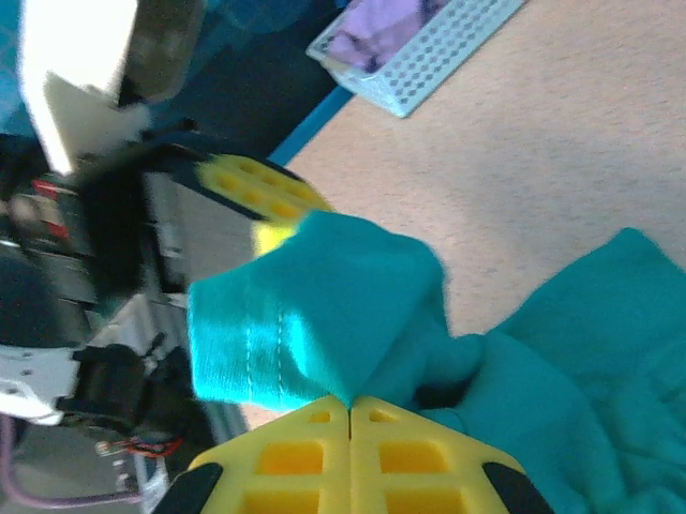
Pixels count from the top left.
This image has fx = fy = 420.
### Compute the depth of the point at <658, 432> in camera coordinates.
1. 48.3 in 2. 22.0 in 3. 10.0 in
3

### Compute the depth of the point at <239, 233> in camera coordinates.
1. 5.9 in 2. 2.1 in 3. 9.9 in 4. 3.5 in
1

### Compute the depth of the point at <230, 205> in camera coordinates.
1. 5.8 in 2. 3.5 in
1

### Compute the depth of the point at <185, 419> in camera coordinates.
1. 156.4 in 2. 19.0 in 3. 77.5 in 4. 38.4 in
2

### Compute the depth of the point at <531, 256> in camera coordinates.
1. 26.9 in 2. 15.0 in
2

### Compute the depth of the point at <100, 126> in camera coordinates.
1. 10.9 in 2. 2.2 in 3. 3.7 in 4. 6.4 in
4

